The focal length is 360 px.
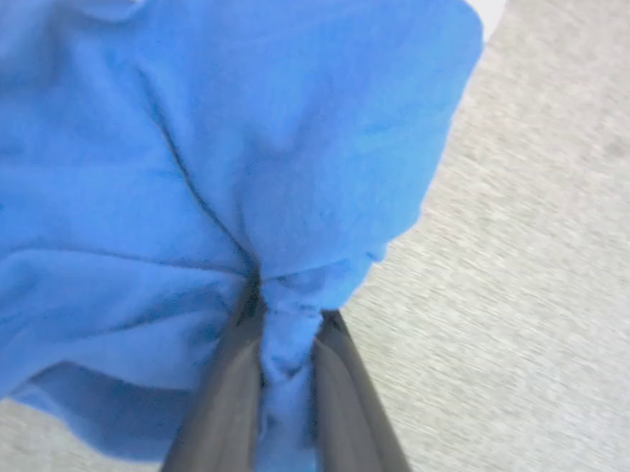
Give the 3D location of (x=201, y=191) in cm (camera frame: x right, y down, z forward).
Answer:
(-3.4, -1.3, 10.3)

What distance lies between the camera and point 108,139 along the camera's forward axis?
10.3 cm

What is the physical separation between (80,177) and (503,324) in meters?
0.153

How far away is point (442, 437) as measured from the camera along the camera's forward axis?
0.442 feet

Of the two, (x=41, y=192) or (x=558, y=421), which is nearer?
(x=41, y=192)

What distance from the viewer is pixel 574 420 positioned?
0.481 feet

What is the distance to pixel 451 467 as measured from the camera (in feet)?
0.446

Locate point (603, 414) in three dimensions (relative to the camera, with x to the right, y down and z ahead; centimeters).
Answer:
(11.3, 7.0, 15.0)

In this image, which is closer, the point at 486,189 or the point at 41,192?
the point at 41,192

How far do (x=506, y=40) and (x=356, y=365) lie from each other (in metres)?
0.133

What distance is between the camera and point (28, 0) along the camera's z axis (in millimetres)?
102

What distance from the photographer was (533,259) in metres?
0.140

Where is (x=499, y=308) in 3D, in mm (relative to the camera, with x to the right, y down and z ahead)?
(66, 26, 137)

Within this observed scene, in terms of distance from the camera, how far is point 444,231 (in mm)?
132

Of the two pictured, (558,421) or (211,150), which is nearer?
(211,150)

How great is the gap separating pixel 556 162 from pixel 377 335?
0.304ft

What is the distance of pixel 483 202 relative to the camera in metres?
0.135

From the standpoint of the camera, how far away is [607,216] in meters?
0.148

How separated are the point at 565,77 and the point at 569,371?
111 millimetres

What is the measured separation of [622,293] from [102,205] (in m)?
0.191

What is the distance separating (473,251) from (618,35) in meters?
0.110
